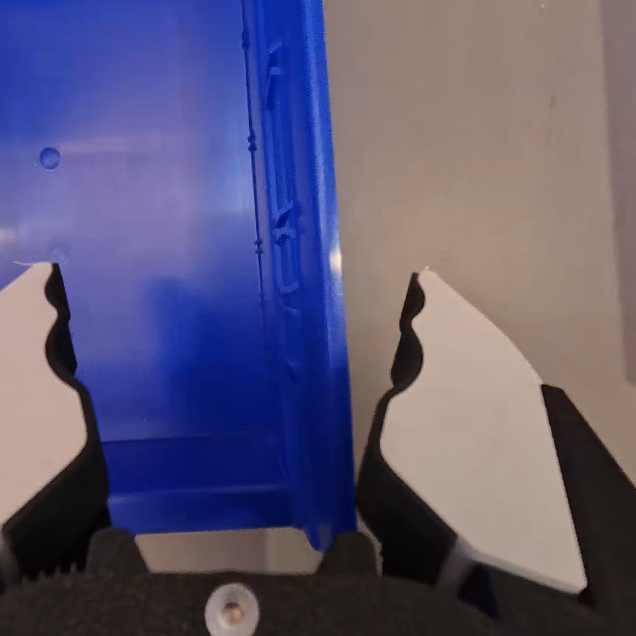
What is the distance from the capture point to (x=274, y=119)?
148 mm

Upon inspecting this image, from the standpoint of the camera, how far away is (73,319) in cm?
19.4

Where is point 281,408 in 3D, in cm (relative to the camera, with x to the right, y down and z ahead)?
(-1.6, 3.5, 18.4)

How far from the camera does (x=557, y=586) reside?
2.53 inches

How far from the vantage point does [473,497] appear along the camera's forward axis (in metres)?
0.07

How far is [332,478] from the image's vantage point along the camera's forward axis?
116 mm

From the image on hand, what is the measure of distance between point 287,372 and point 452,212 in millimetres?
114

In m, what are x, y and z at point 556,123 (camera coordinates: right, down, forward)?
(0.103, -0.088, 0.224)

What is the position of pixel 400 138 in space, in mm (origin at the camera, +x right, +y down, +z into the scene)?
(35, -82, 214)

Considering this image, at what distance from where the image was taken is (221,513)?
0.16m

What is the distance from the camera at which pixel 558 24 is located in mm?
221

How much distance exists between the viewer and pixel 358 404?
0.22m

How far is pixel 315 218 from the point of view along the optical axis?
111 mm
